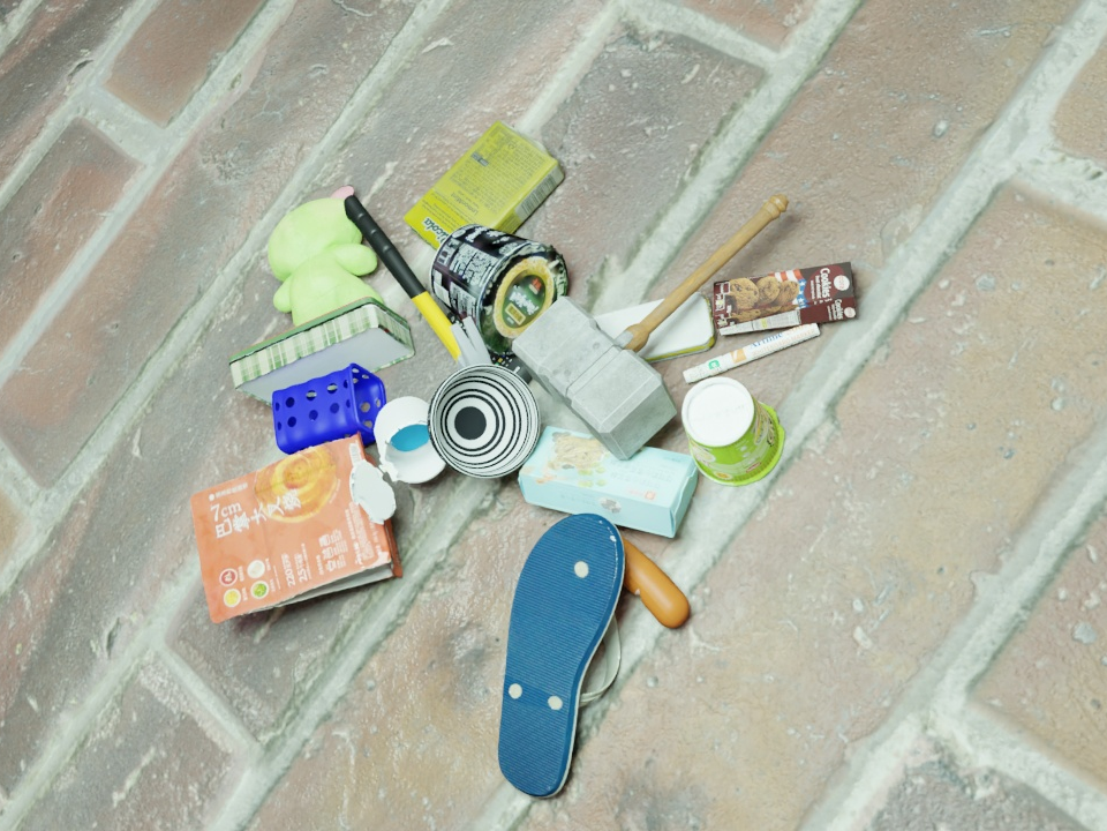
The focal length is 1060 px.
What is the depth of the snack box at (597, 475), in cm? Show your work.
Endpoints: (524, 462), (690, 503)
True size ≈ 18.0 cm
Size in pixels = sqrt((690 - 524)^2 + (503 - 462)^2) = 171 px
Distance = focal length * true size / size in pixels = 1060 * 18.0 / 171 = 111.6 cm
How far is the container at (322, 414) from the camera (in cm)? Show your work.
Endpoints: (271, 403), (386, 403)
True size ≈ 13.8 cm
Size in pixels = 386 - 271 = 115 px
Distance = focal length * true size / size in pixels = 1060 * 13.8 / 115 = 127.2 cm
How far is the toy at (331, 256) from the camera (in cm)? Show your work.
Endpoints: (303, 203), (334, 311)
True size ≈ 14.2 cm
Size in pixels = sqrt((334 - 303)^2 + (311 - 203)^2) = 112 px
Distance = focal length * true size / size in pixels = 1060 * 14.2 / 112 = 134.4 cm
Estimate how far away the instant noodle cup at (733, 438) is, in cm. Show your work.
Endpoints: (728, 377), (728, 485)
True size ≈ 10.9 cm
Size in pixels = 485 - 377 = 108 px
Distance = focal length * true size / size in pixels = 1060 * 10.9 / 108 = 107.0 cm
